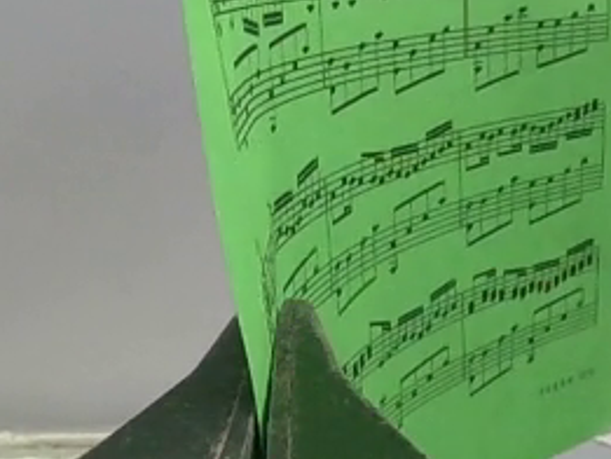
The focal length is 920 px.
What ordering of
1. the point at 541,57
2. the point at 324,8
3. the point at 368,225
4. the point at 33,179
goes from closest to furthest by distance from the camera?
the point at 324,8 < the point at 368,225 < the point at 541,57 < the point at 33,179

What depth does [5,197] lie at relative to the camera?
71.6cm

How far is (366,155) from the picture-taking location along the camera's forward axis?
0.568ft

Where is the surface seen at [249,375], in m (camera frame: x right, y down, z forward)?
(-0.007, 0.017, 0.109)

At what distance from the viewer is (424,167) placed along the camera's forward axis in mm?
191

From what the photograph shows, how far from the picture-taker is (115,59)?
0.688 metres

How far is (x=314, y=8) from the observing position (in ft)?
0.496

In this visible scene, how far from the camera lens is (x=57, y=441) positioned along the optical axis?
871 millimetres

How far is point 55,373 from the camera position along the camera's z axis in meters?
0.846

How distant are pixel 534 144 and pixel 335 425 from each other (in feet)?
0.469

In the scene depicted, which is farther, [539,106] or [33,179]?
[33,179]

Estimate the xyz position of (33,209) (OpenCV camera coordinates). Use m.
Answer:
(-0.216, -0.016, 0.733)

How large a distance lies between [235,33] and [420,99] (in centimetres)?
6.6

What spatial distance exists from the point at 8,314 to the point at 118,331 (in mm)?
105

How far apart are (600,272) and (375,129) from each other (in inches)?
4.10

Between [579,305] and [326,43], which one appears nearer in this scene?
[326,43]

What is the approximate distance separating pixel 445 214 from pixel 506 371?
0.173 ft

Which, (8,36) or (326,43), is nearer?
(326,43)

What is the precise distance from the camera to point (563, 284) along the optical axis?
0.239m

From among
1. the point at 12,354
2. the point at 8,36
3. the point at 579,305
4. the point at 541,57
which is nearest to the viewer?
the point at 541,57

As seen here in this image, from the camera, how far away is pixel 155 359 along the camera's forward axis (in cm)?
88.9

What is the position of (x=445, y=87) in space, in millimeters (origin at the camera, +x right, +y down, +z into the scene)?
(29, -30, 191)
